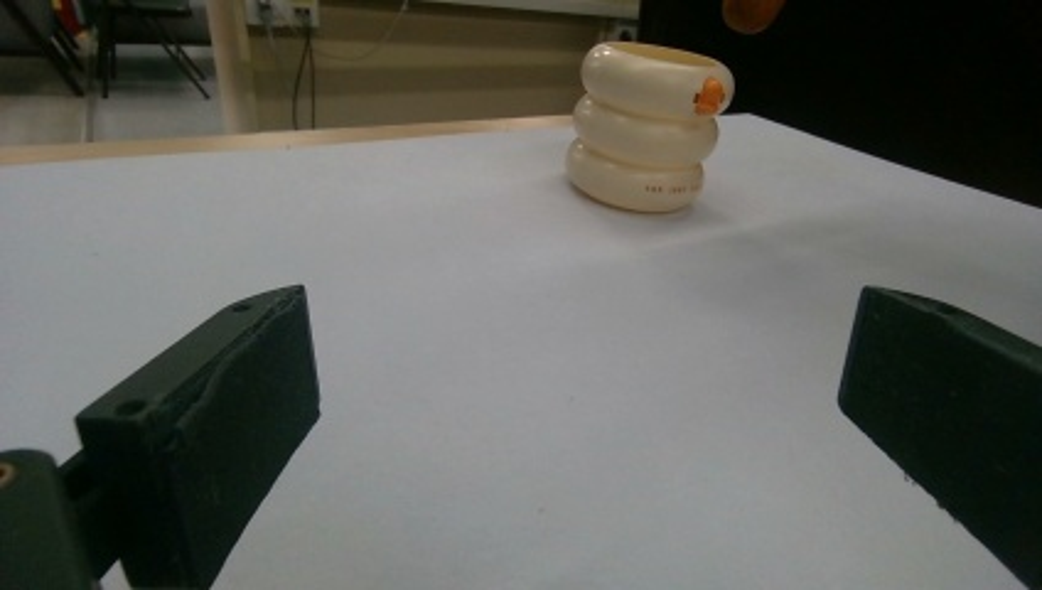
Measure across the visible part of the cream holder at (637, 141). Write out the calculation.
Physical size ≈ 9.5 cm
Edges: (576, 124), (714, 149)
Size in the image = √((714 − 576)² + (149 − 124)²) = 140 px
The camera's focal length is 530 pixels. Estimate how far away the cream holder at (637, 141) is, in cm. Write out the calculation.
Distance = focal length × physical size ÷ size in the image = 530 × 9.5 ÷ 140 = 36.0 cm
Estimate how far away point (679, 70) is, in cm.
32.5
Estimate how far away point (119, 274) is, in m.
0.239
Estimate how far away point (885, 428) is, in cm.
8.5
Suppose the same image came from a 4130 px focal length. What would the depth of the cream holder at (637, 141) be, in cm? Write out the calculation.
Distance = focal length × physical size ÷ size in the image = 4130 × 9.5 ÷ 140 = 280.2 cm
